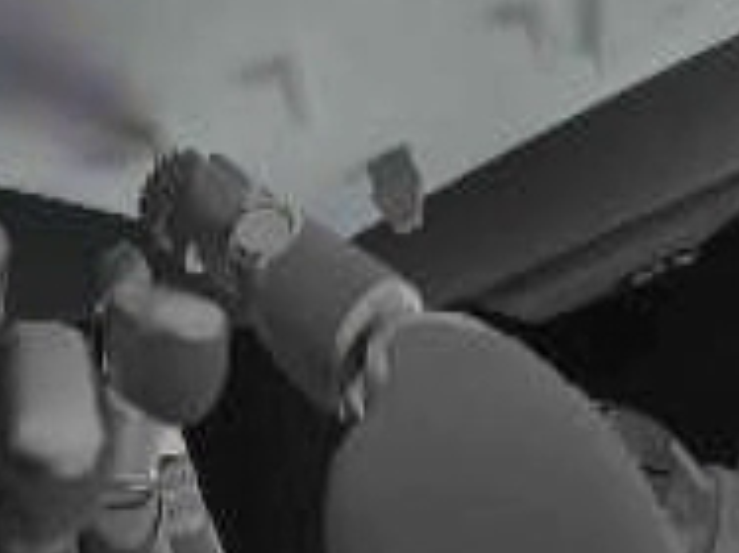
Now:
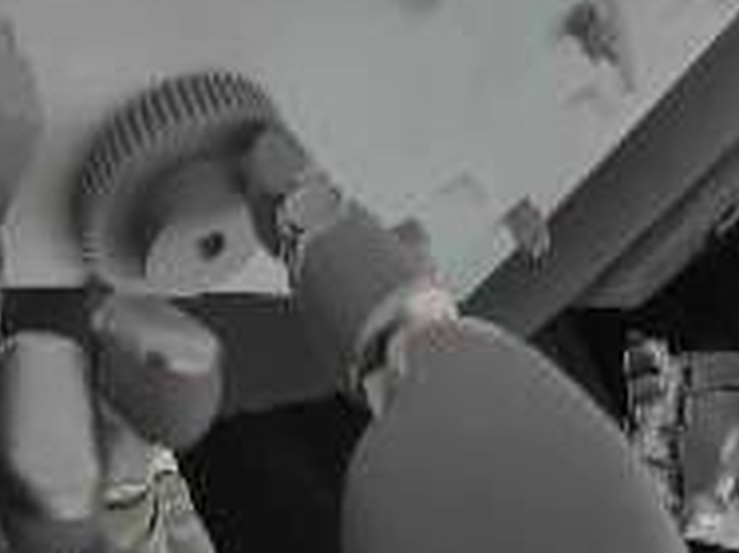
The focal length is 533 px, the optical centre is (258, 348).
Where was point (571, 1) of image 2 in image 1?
out of view
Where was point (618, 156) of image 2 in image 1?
[553, 143]
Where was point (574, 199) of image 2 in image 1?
[484, 177]
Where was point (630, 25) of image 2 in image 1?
out of view
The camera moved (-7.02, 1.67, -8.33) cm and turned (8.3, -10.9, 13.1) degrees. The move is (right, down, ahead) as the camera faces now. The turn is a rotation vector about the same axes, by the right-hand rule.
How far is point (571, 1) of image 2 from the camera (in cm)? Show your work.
Same point in image 1: out of view, so can't triangulate
Depth: about 15.5 cm
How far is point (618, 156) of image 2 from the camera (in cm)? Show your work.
Same point in image 1: (553, 143)
Lens distortion: too large to triangulate
Depth: about 32.2 cm
